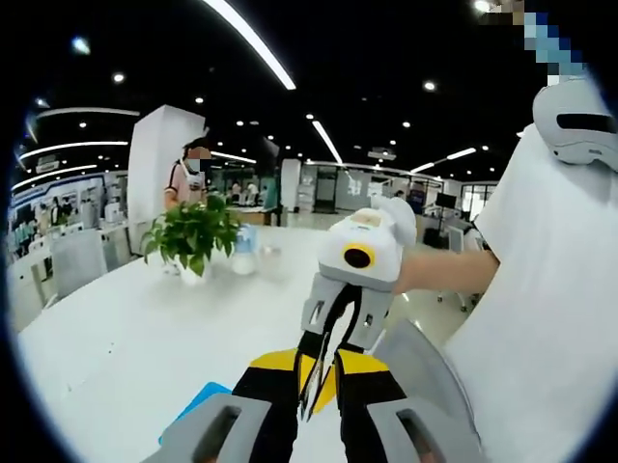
the depth at the point at (419, 196), in m? Answer in JSON. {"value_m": 5.10}
Need depth of the point at (357, 173) from the camera. Use m. Answer in JSON. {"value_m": 5.21}
whats closer to the camera the point at (387, 277) or the point at (224, 243)
Answer in JSON. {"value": "point at (387, 277)"}
